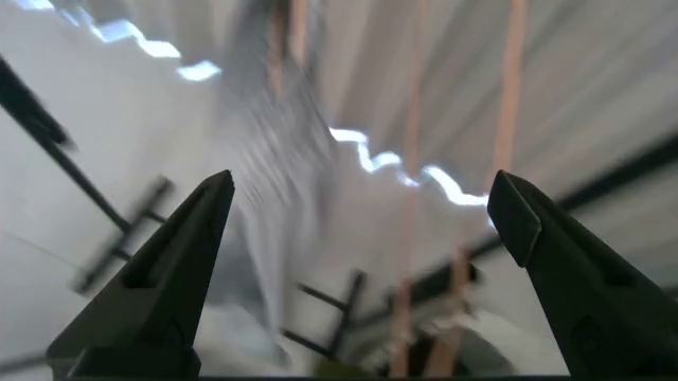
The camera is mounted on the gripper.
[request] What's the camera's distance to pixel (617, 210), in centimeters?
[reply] 108.8 centimeters
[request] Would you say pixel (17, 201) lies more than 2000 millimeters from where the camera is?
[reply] No
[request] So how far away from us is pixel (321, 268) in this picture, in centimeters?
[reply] 113.4 centimeters
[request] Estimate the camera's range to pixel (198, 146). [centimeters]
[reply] 124.3 centimeters
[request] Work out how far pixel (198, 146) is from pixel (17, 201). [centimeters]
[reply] 55.4 centimeters
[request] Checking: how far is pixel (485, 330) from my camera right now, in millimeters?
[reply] 780 millimeters
